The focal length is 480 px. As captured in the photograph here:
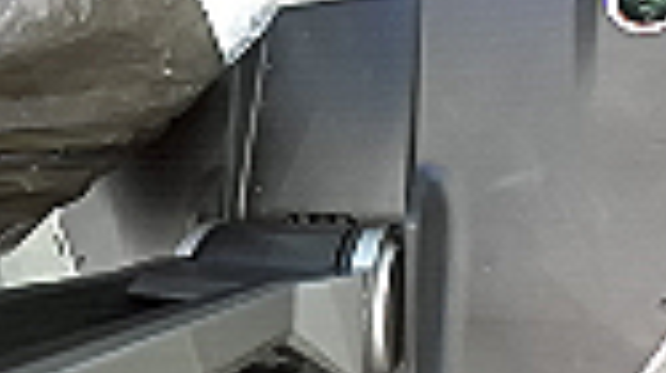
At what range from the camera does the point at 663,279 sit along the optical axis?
0.348 meters

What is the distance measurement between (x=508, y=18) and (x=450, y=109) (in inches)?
3.55

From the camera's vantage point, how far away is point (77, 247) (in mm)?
558

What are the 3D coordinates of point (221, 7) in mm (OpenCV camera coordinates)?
(-101, -162, 441)

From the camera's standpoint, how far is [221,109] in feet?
1.690

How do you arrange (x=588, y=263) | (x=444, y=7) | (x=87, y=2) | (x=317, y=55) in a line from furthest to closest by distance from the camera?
(x=317, y=55), (x=444, y=7), (x=588, y=263), (x=87, y=2)

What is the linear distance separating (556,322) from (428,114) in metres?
0.196

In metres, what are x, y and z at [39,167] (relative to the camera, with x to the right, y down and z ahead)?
(-0.216, -0.014, 0.356)

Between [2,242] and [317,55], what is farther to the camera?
[317,55]

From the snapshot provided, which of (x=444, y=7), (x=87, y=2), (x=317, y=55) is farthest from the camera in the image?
(x=317, y=55)

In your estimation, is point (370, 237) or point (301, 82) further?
point (301, 82)

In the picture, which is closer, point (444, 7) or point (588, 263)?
point (588, 263)

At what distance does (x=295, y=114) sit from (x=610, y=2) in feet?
0.962

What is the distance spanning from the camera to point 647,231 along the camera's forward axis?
35.6cm

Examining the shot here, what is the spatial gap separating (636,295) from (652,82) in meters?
0.162

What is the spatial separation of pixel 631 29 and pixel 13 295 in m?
0.447

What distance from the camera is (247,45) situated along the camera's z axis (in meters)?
0.510

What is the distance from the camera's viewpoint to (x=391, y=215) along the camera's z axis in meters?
0.442

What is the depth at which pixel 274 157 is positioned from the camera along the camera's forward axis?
0.505 metres

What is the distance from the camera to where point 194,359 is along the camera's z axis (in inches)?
7.24

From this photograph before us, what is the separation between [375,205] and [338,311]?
16.8 centimetres

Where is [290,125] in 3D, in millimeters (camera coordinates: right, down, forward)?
(-44, -64, 504)

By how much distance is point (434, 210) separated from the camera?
0.402 m
